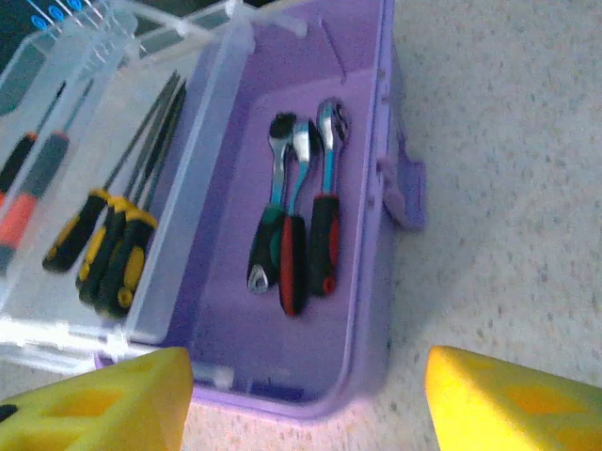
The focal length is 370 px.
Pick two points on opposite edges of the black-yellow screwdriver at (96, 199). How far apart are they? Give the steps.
True size ≈ 16.6 cm
Opposite edges: (51, 272), (174, 77)
Apparent size = √((174 - 51)² + (272 - 77)²) = 231 px
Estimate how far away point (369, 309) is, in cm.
14.7
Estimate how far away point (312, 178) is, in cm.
27.0
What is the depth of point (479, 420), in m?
0.066
